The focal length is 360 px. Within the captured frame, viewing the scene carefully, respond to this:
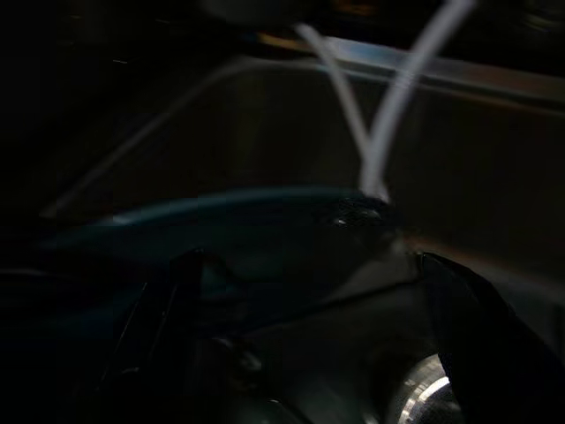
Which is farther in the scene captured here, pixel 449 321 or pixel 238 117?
pixel 238 117

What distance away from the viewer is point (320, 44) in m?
0.314

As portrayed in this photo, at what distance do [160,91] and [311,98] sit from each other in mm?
142

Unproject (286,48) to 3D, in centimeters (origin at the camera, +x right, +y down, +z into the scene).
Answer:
(0.4, -14.7, 33.0)

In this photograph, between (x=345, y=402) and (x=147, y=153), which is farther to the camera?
(x=345, y=402)

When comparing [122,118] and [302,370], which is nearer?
[122,118]

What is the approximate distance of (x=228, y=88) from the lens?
1.062 feet

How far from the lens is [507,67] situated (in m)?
0.292

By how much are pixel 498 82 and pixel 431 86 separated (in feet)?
0.171

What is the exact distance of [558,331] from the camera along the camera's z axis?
363 millimetres

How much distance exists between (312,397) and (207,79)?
30.8 cm

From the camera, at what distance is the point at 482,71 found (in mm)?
296

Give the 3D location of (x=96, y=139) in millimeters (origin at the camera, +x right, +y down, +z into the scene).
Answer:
(-119, -43, 227)

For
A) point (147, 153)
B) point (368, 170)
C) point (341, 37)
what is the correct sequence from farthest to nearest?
point (341, 37) > point (147, 153) > point (368, 170)

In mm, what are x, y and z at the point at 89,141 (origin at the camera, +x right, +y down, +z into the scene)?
(-121, -40, 222)

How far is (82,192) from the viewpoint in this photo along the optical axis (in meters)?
0.219

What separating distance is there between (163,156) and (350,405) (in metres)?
0.284

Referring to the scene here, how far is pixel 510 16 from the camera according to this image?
30.9cm

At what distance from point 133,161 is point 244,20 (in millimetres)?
164

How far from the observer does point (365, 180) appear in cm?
22.2

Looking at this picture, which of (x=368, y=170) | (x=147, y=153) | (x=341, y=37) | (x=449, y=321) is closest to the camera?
(x=449, y=321)

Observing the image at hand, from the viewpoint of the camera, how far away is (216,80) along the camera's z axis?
1.037ft

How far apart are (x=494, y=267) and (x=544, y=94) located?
0.198 m
